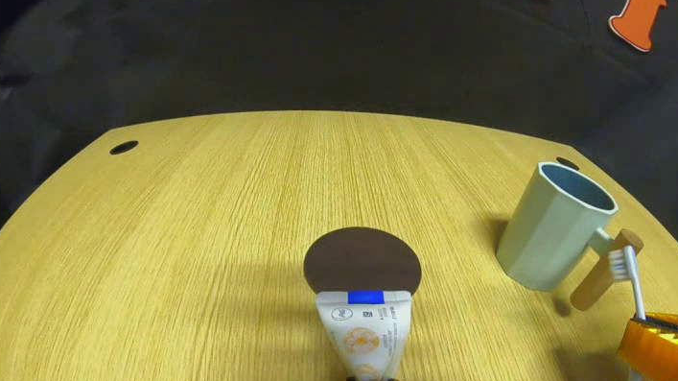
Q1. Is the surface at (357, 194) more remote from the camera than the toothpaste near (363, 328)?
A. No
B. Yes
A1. B.

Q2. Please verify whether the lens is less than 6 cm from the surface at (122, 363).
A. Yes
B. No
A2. B.

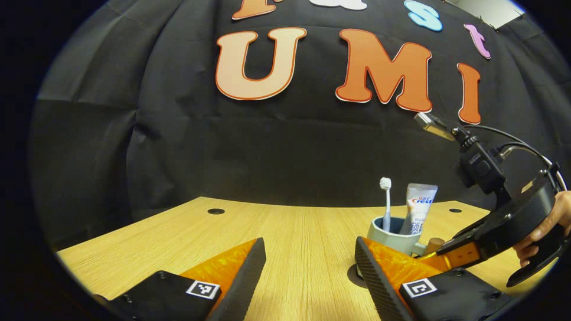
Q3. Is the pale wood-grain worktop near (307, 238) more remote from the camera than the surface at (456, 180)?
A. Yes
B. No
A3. B.

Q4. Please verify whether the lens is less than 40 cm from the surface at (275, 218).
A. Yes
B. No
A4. B.

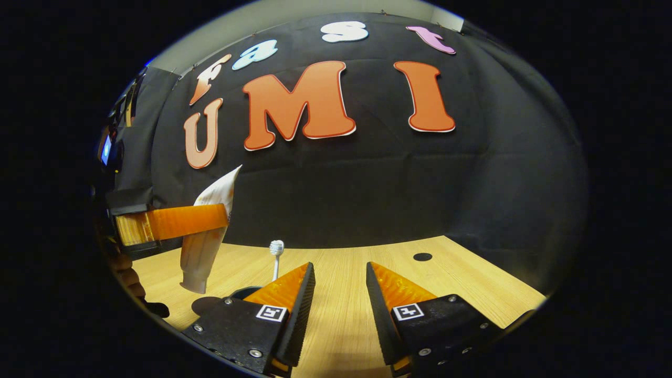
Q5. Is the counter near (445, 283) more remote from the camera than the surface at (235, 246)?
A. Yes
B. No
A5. B.

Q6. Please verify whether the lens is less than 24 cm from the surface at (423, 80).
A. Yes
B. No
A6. B.

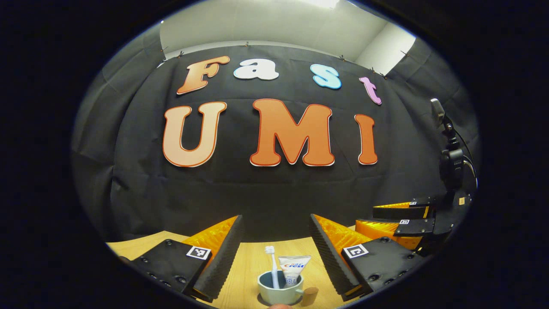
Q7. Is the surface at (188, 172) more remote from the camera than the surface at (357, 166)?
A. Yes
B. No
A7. B.

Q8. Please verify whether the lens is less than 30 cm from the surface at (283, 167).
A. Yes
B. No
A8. B.

